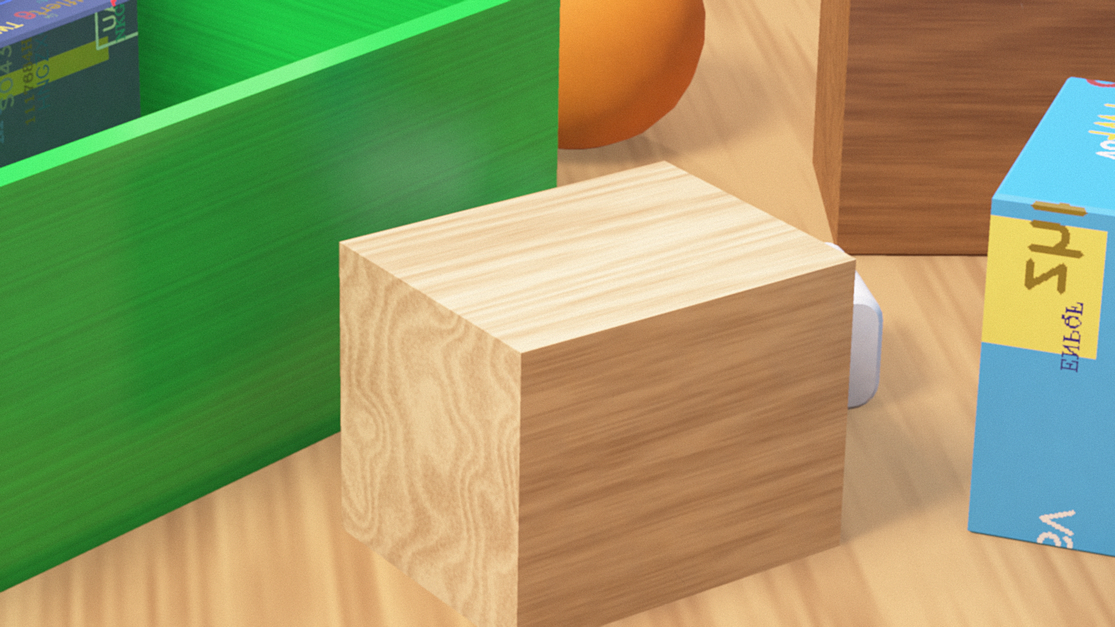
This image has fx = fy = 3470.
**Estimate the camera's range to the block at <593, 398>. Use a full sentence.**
The distance from the camera to the block at <593, 398> is 57.7cm.

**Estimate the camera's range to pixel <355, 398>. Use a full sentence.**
The distance from the camera to pixel <355, 398> is 61.3cm.

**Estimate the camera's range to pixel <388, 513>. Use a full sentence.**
The distance from the camera to pixel <388, 513> is 61.2cm.

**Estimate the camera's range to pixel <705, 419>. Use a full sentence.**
The distance from the camera to pixel <705, 419> is 59.4cm.

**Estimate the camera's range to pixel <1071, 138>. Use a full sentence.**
The distance from the camera to pixel <1071, 138> is 62.9cm.

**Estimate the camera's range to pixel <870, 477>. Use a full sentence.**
The distance from the camera to pixel <870, 477> is 65.0cm.

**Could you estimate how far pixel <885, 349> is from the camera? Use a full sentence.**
From where the picture was taken, pixel <885, 349> is about 70.3cm away.

